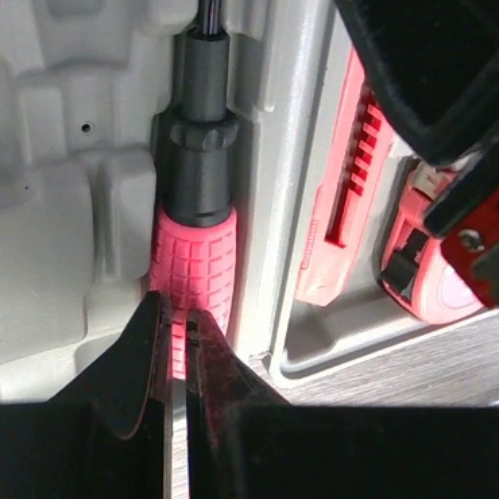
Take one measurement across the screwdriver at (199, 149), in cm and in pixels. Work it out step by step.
Actual span ≈ 1.6 cm
Edge pixels: (156, 149), (229, 150)
Apparent span = √((229 - 156)² + (150 - 149)²) = 73 px
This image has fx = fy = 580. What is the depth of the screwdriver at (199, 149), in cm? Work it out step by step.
Depth = focal length × actual span / apparent span = 580 × 1.6 / 73 = 12.7 cm
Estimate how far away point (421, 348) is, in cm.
27.0
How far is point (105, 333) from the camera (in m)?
0.157
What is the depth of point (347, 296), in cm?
20.2
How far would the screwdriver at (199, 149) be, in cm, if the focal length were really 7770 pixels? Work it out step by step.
Depth = focal length × actual span / apparent span = 7770 × 1.6 / 73 = 170.3 cm
